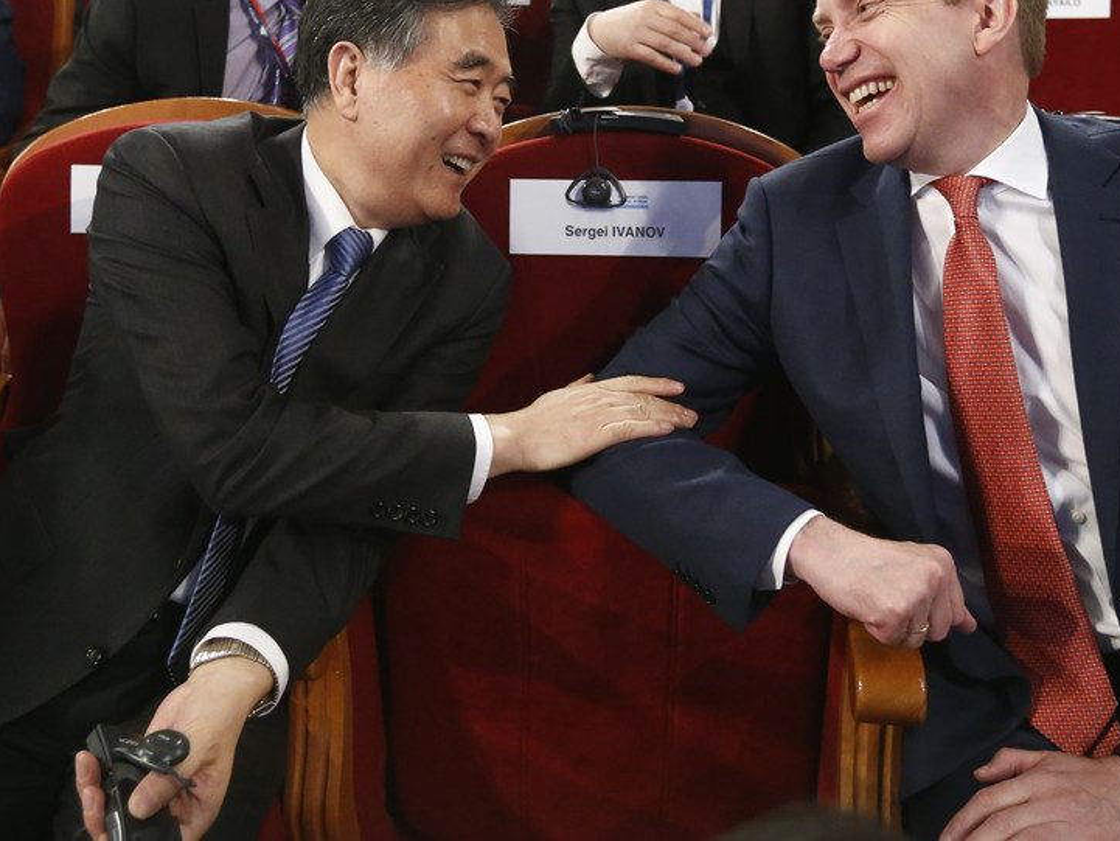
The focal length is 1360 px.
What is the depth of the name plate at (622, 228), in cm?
173.3
